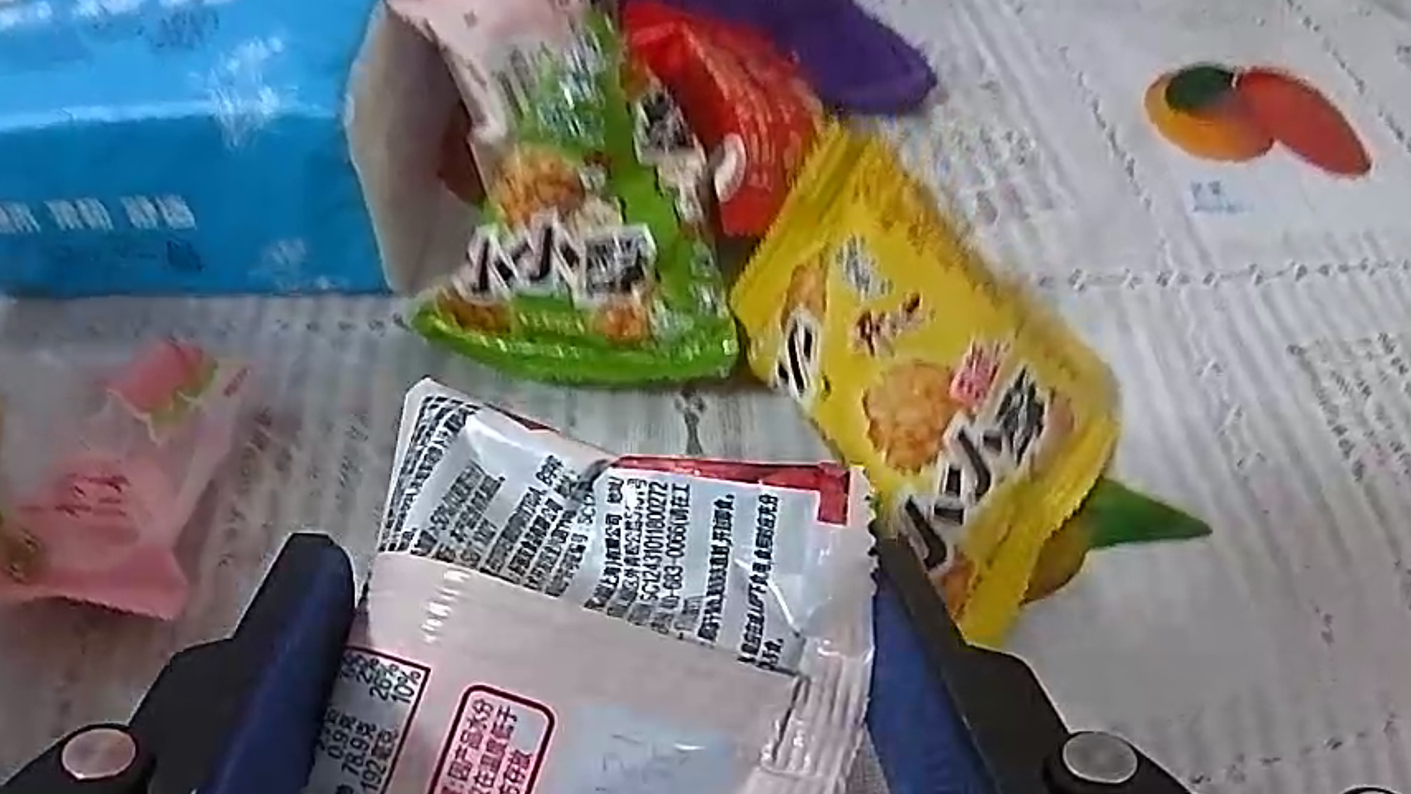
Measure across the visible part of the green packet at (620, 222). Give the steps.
Actual size ≈ 6.3 cm
Endpoints: (558, 382), (669, 96)
Apparent size = √((669 - 558)² + (382 - 96)²) = 307 px
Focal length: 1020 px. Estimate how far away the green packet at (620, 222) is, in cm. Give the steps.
Distance from the camera = focal length · actual size / apparent size = 1020 · 6.3 / 307 = 20.9 cm
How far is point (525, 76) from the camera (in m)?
0.234
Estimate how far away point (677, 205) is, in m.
0.211
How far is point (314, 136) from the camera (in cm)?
20.4
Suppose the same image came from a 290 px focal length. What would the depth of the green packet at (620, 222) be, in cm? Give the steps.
Distance from the camera = focal length · actual size / apparent size = 290 · 6.3 / 307 = 6.0 cm
